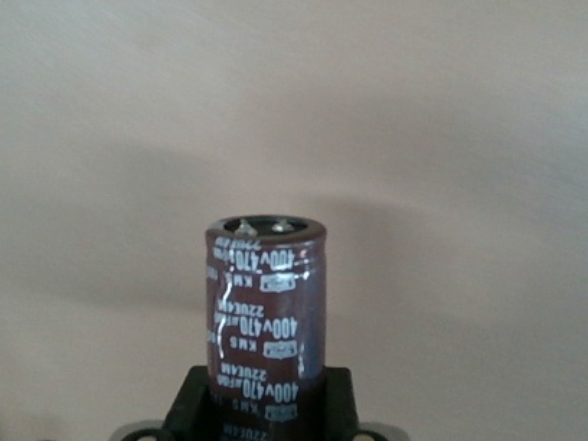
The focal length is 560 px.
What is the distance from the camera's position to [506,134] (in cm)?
20.5

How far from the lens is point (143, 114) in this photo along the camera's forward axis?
0.208 m

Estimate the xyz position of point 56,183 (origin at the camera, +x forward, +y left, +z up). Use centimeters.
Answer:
(21.6, 9.1, 1.4)

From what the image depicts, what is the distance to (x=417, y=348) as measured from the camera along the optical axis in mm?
227

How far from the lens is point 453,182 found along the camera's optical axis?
21.0 centimetres

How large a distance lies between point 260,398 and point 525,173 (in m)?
0.135

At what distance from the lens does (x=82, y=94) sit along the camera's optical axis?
0.680ft

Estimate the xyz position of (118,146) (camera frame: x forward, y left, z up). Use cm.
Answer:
(21.2, 6.6, 2.8)

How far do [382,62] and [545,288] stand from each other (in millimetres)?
109

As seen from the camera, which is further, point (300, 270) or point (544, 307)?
point (544, 307)

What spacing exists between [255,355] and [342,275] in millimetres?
94

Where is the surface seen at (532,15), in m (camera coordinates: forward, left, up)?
(0.194, -0.085, 0.073)

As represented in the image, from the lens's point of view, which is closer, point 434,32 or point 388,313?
point 434,32

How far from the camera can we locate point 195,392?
145 millimetres

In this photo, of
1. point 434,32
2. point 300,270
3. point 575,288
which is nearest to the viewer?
point 300,270

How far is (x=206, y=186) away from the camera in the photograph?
0.703 feet

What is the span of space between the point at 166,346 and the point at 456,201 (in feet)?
0.427

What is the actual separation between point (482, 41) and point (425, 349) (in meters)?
0.121

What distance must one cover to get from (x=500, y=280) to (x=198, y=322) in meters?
0.122

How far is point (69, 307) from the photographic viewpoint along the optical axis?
22.9 cm

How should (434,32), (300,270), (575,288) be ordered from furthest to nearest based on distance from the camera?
1. (575,288)
2. (434,32)
3. (300,270)

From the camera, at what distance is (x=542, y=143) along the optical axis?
8.07 inches

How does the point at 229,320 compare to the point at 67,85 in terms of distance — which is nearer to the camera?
the point at 229,320
